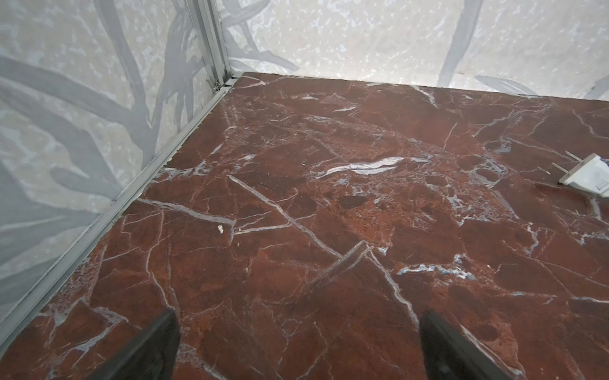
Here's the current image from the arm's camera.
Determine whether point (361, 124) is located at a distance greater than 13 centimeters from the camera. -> yes
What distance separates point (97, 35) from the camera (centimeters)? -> 25 centimeters
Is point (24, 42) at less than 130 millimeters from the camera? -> no
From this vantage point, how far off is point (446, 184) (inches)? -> 9 inches
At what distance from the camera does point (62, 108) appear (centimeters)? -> 23 centimeters
